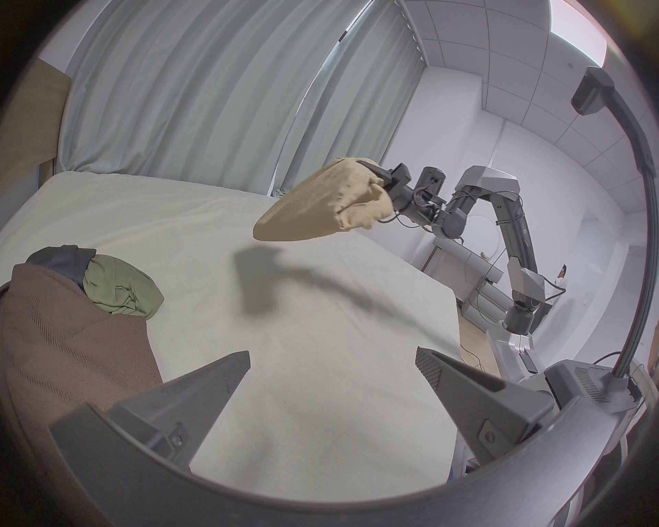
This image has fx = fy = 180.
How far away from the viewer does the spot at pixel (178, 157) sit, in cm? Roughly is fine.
72 cm
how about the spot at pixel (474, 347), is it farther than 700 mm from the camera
Yes
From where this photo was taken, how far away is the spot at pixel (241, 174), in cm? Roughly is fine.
108 cm
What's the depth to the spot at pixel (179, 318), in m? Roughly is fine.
0.20 m
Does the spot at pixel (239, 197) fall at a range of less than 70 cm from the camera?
No
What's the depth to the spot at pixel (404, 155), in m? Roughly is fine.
1.87 m
